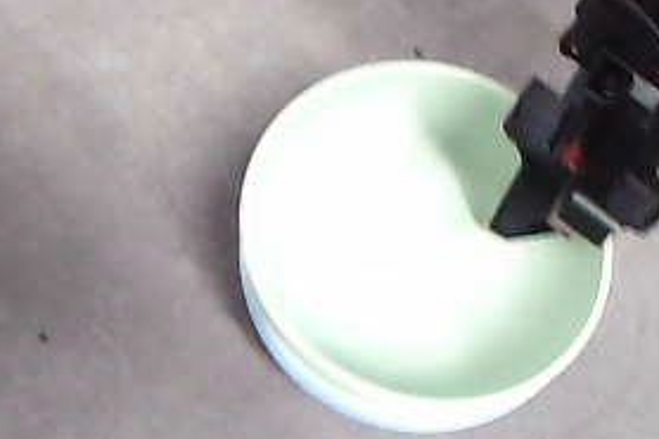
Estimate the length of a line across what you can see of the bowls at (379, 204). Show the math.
Actual size ≈ 14.7 cm
Endpoints: (305, 90), (513, 410)
Apparent size = sqrt((513 - 305)^2 + (410 - 90)^2) = 382 px
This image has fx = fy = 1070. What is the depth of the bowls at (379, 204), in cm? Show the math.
Depth = focal length * actual size / apparent size = 1070 * 14.7 / 382 = 41.2 cm
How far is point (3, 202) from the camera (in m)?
0.46
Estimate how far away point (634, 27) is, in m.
0.33
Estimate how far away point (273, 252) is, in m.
0.42
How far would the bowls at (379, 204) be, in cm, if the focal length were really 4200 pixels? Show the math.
Depth = focal length * actual size / apparent size = 4200 * 14.7 / 382 = 161.6 cm
